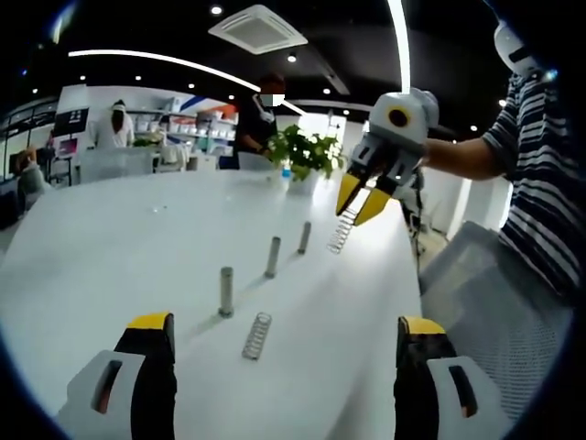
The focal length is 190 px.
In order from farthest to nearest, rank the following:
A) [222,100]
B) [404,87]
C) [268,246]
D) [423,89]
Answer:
1. [222,100]
2. [423,89]
3. [404,87]
4. [268,246]

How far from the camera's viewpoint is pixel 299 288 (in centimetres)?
25.8

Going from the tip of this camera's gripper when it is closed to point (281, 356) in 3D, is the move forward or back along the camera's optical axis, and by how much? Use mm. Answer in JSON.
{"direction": "forward", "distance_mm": 37}

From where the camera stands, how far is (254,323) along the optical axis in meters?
0.185

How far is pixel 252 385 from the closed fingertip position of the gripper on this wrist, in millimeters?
80

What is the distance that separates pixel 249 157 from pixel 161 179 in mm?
817

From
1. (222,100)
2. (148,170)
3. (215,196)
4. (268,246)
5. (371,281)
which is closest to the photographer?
(371,281)

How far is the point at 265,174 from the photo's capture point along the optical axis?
1.381 m

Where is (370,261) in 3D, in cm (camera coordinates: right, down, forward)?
(16.4, 7.3, 37.4)

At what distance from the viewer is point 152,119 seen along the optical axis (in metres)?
3.173

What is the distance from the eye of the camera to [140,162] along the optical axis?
82.8cm

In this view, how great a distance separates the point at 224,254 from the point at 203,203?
0.282 meters

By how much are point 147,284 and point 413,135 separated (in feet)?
1.213

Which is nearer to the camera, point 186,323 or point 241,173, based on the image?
point 186,323

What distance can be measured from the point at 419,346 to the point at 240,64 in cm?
473.7

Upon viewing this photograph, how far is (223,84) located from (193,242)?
5581 mm

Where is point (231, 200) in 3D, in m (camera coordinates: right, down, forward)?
(-0.190, -0.083, 0.595)

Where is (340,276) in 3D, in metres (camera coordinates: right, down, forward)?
(0.081, 0.082, 0.303)

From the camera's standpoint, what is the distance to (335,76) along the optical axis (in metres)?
3.105

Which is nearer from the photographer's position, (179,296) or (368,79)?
(179,296)

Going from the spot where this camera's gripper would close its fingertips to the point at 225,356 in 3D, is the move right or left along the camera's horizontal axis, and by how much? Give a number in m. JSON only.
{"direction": "left", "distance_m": 0.062}

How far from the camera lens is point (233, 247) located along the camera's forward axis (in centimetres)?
32.5

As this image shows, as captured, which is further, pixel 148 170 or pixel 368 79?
pixel 368 79

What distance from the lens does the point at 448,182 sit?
11.522 ft

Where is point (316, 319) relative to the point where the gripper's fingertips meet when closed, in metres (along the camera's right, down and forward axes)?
(0.026, 0.050, 0.092)

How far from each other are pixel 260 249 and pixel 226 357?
215 millimetres

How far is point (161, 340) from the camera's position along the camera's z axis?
6.4cm
